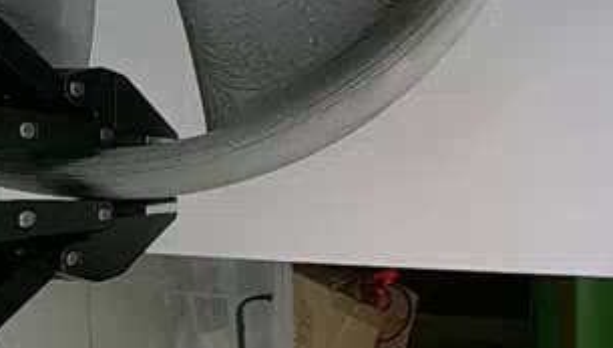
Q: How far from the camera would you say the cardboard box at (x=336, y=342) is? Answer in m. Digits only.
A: 0.749
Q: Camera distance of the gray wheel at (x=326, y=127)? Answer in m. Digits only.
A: 0.122
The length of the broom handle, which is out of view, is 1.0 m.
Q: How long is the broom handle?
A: The broom handle is 1.0 m long.
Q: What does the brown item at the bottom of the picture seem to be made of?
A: Cardboard
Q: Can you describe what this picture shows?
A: A black two-jawed gripper is closed around the rim of a gray, wheel-like object in front of a white surface, with a brown cardboard-like item and other things below.
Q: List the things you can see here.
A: Black gripper jaws, gray curved rim, white surface, brown cardboard, red item, green object
